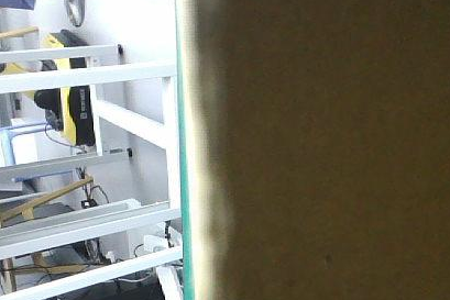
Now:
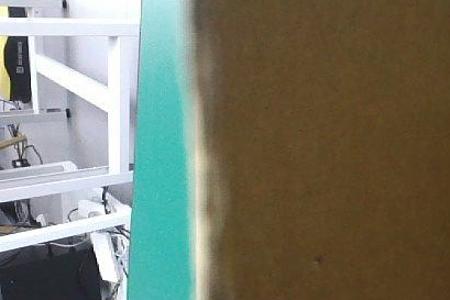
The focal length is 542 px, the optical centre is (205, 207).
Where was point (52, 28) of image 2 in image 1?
[109, 75]
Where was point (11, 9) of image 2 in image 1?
[72, 60]
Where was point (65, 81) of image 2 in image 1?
[125, 123]
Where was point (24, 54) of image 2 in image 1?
[86, 101]
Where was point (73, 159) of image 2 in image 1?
[136, 197]
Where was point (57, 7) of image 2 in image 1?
[113, 54]
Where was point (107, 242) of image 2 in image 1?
[172, 275]
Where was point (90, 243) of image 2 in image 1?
[156, 277]
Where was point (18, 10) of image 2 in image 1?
[78, 60]
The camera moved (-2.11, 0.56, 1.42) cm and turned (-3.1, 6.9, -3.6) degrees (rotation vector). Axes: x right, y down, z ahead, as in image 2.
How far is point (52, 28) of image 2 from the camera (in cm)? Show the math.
Match in image 1: (109, 75)
Lens distortion: small
With the camera's turn undone = (109, 75) rotated by (3.1, -6.9, 3.6) degrees = (48, 31)
Shift in x = 48 - 52 = -4 px, too small to triangulate
Depth ≈ 193.1 cm
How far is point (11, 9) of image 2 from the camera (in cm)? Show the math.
Match in image 1: (72, 60)
Lens distortion: small
With the camera's turn undone = (72, 60) rotated by (3.1, -6.9, 3.6) degrees = (9, 11)
Shift in x = 9 - 11 = -2 px, too small to triangulate
Depth ≈ 319.1 cm
